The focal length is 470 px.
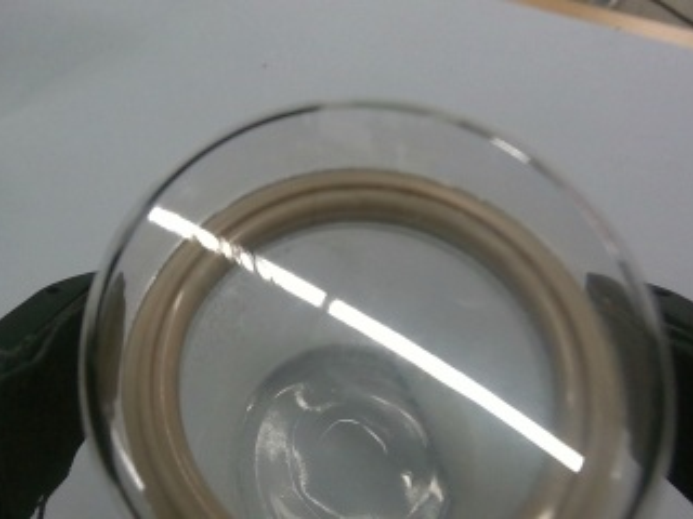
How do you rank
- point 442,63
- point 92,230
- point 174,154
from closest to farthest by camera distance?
point 92,230 → point 174,154 → point 442,63

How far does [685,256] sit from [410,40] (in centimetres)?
17.7

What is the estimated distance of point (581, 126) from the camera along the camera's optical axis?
0.237 metres

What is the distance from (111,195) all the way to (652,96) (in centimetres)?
27.0

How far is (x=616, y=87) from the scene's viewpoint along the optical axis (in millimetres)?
252

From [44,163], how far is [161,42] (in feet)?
0.352

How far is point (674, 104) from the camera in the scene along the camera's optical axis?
245mm

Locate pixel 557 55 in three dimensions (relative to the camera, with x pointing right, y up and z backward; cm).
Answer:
(11.5, 11.2, -26.7)

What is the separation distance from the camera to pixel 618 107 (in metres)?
0.244

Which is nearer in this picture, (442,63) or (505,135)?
(505,135)

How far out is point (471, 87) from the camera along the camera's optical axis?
25.3cm

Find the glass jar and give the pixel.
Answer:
(375,325)

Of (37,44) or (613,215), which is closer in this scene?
(613,215)

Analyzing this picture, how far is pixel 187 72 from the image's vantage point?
260mm

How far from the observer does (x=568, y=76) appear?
0.844 ft

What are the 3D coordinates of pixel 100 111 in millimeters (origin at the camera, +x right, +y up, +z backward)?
(-133, 80, -242)

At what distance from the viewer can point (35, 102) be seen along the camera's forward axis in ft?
0.805

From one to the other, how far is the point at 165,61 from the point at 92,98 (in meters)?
0.047
